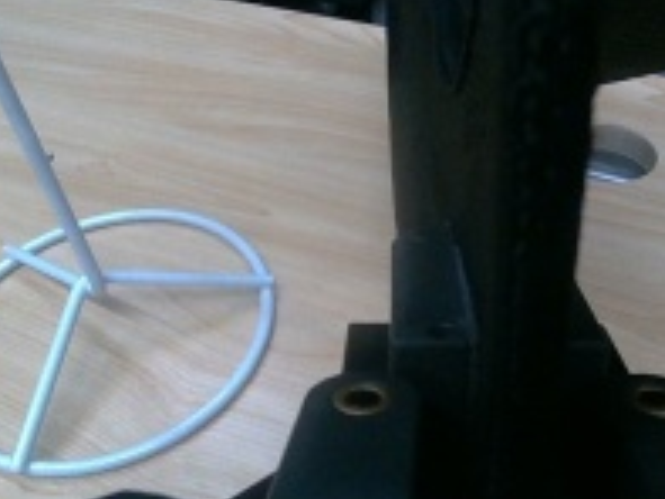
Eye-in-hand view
**Question:** Depth to the point at (318, 220), please. Tell me briefly.
**Answer:** About 35.1 cm.

**Question:** Depth to the point at (281, 311), please. Tell me briefly.
**Answer:** About 31.0 cm.

**Question:** Depth to the point at (504, 244), please. Tell me briefly.
**Answer:** About 5.6 cm.

**Question:** Depth to the point at (106, 487), please. Tell me briefly.
**Answer:** About 25.9 cm.

**Question:** Depth to the point at (264, 271), please. Tell me briefly.
**Answer:** About 32.4 cm.

**Question:** Depth to the point at (349, 166), please. Tell me briefly.
**Answer:** About 38.0 cm.

